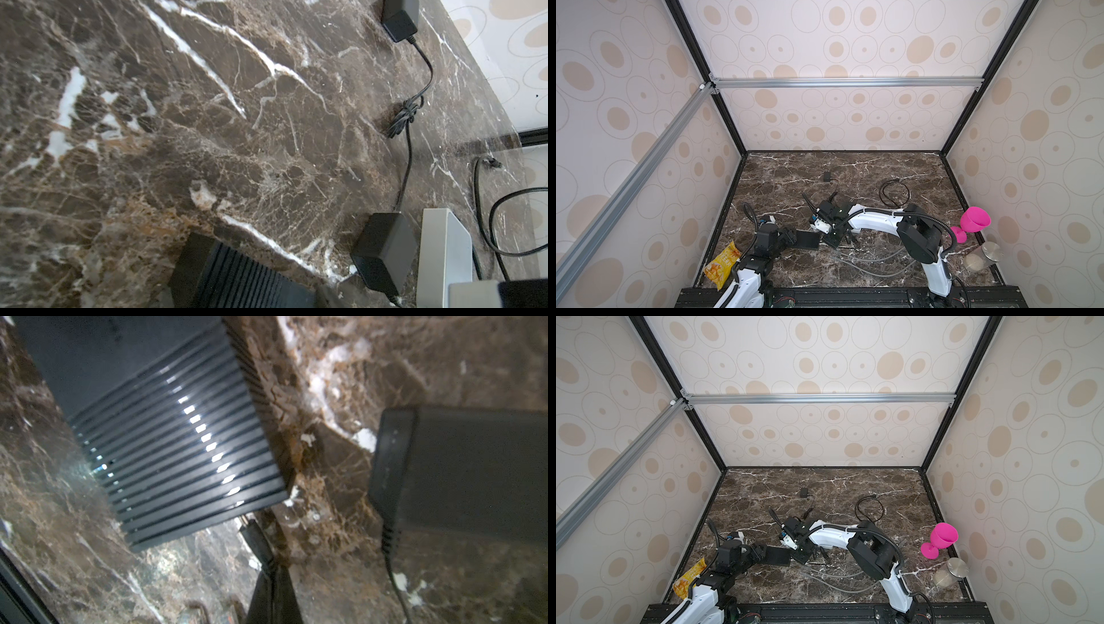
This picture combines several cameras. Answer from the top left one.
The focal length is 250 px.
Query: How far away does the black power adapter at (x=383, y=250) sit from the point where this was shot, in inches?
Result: 7.2 inches
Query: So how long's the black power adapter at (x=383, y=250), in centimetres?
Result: 6.1 centimetres
